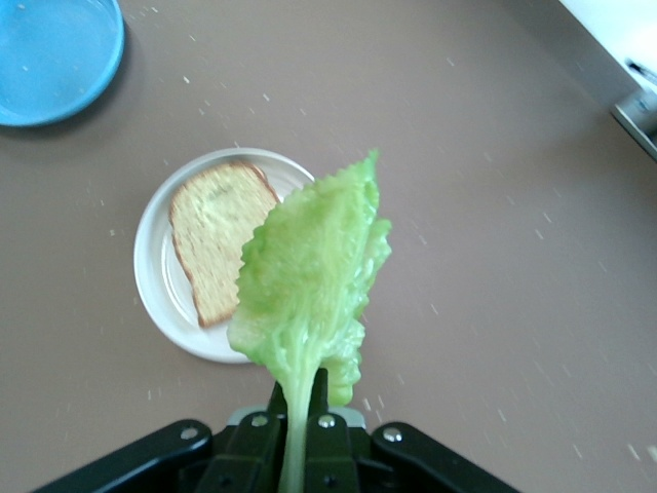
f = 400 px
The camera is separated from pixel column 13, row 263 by 41 centimeters.
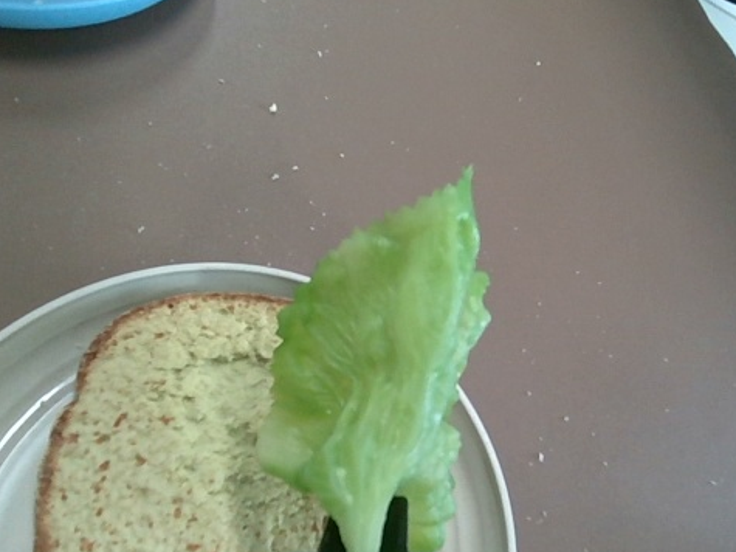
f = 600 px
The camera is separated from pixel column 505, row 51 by 40 centimeters.
